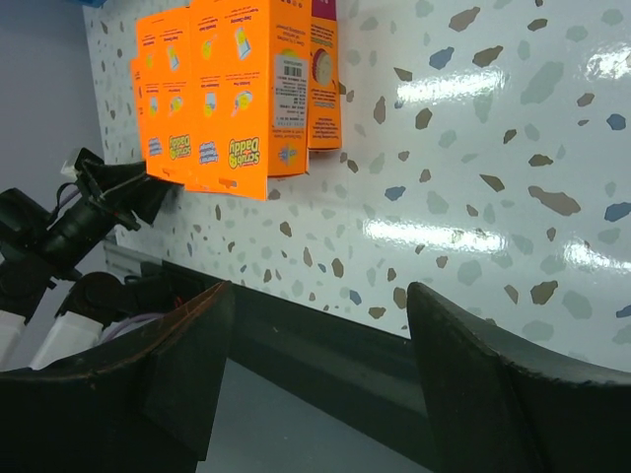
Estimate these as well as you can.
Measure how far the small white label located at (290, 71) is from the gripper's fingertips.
18.8 centimeters.
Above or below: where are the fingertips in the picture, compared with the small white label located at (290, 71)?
Below.
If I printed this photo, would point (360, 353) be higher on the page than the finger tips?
No.
